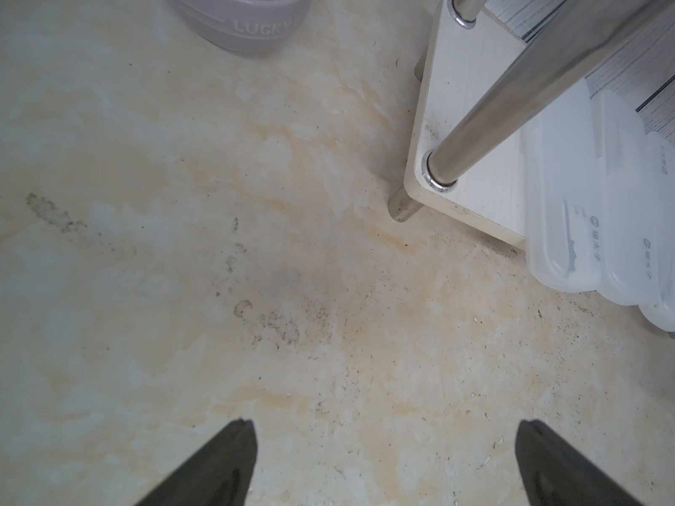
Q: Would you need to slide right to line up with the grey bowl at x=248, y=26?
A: No.
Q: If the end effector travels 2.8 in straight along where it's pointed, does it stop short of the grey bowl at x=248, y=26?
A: Yes.
